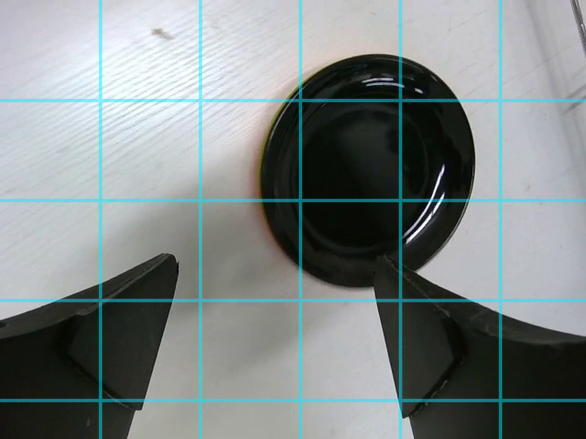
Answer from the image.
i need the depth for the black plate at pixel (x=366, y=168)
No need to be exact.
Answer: It's 0.24 meters away.
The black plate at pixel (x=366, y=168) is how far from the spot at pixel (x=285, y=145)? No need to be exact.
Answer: Around 0.06 meters.
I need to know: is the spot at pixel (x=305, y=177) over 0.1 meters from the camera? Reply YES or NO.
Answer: YES.
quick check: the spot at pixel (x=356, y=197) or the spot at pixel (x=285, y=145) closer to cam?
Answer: I'd say the spot at pixel (x=285, y=145).
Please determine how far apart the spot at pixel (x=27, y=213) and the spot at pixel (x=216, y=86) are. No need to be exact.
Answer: Around 0.14 meters.
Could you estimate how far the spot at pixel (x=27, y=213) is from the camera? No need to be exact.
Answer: Maybe 0.21 meters.
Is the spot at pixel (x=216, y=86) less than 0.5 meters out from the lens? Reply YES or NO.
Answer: YES.
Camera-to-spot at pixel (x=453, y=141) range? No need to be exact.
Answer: I'd estimate 0.24 meters.
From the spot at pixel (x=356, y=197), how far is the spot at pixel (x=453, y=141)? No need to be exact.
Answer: Close to 0.08 meters.
